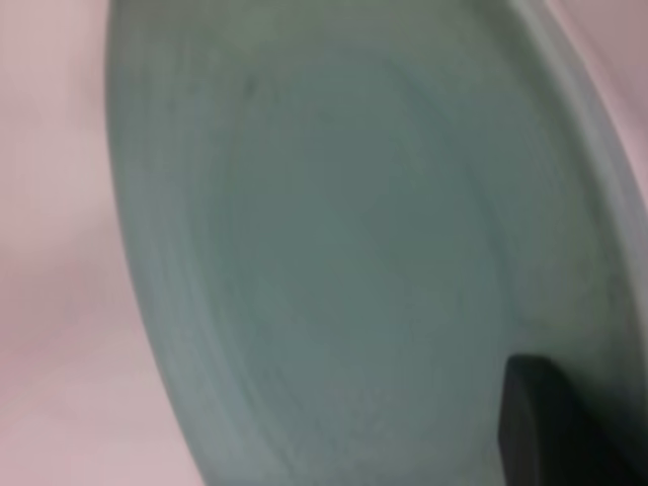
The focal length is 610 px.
Query: Work out which of the point at 39,437 and the point at 84,57 is closer to the camera.
Result: The point at 39,437
Query: nearer the camera? the point at 78,26 or the point at 140,374
Result: The point at 140,374
Query: What distance separates the point at 78,424 from the camera?
Result: About 0.336 meters
